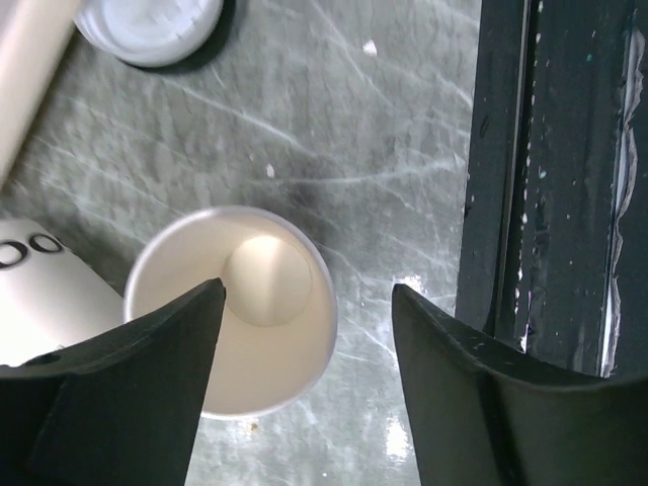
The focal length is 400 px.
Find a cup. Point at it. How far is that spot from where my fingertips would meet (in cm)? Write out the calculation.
Where the fingertips would meet: at (306, 292), depth: about 14.9 cm
Cup: at (257, 382), depth: about 17.9 cm
Ahead = object depth - fingertip depth = 17.9 - 14.9 = 3.0 cm
Right of the fingertips: about -2.3 cm
Down from the fingertips: about 4.4 cm
Distance = sqrt(ahead^2 + right^2 + down^2) = sqrt(3.0^2 + (-2.3)^2 + 4.4^2) = 5.8 cm
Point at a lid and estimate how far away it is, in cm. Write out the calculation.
Pixel: (147, 32)
Edge pixels: (82, 33), (210, 33)
Apparent size = 210 - 82 = 128 px
Physical size: about 7.4 cm
Depth = focal length * physical size / apparent size = 400 * 7.4 / 128 = 23.1 cm
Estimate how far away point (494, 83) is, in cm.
26.8
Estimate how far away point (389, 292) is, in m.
0.272
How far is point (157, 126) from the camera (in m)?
0.267
